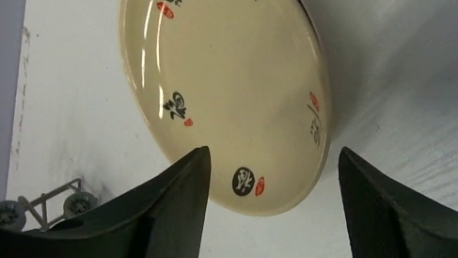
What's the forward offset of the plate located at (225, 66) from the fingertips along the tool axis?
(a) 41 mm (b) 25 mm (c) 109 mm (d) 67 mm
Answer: d
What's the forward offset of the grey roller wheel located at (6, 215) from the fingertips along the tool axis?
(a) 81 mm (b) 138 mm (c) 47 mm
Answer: c
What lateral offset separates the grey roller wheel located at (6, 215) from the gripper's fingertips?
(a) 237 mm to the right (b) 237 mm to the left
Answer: b
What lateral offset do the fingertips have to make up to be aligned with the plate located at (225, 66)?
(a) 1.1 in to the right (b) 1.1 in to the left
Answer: b
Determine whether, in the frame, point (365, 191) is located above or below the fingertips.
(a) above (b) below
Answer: b
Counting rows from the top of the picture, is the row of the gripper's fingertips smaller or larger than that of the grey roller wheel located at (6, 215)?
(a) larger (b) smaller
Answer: b
